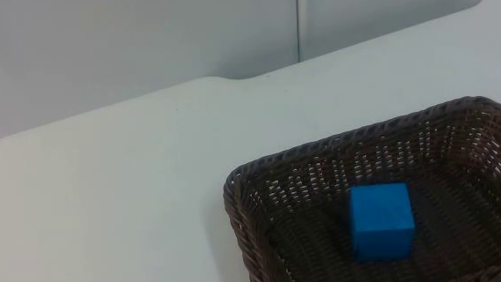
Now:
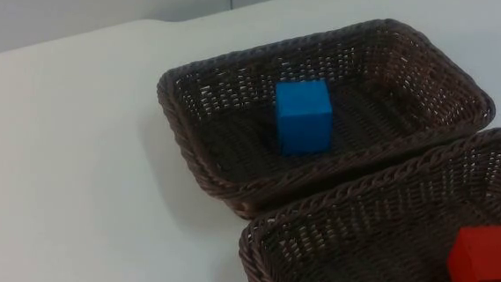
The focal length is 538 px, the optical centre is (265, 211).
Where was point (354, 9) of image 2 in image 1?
[434, 59]
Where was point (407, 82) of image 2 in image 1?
[497, 170]
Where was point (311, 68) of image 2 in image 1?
[388, 154]
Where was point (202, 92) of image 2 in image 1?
[271, 187]
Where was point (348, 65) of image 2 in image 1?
[430, 147]
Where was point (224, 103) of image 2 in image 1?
[293, 195]
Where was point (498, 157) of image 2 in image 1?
out of view
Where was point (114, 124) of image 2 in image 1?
[178, 212]
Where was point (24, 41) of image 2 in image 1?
[86, 107]
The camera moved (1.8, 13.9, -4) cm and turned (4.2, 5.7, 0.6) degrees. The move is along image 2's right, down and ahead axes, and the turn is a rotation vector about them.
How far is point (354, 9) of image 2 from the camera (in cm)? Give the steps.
Same point in image 1: (434, 59)
Lens distortion: small
Without the rotation = (434, 59) rotated by (-4.2, -5.7, -0.6) degrees = (373, 103)
Shift in y = 103 − 9 = 94 px
Pixels from centre = 103 − 211 = -108 px
Depth = (focal length × move down − pixels from centre × move ahead) ÷ shift = (538 × 13.9 − (-108) × (-4)) ÷ 94 = (7478.2 − 432) ÷ 94 = 7046.2 ÷ 94 = 75.0 cm
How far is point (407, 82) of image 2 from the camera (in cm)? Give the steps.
Same point in image 1: (497, 170)
Lens distortion: small
Without the rotation = (497, 170) rotated by (-4.2, -5.7, -0.6) degrees = (435, 208)
Shift in y = 208 − 82 = 126 px
Pixels from centre = 208 − 211 = -3 px
Depth = (focal length × move down − pixels from centre × move ahead) ÷ shift = (538 × 13.9 − (-3) × (-4)) ÷ 126 = (7478.2 − 12) ÷ 126 = 7466.2 ÷ 126 = 59.3 cm
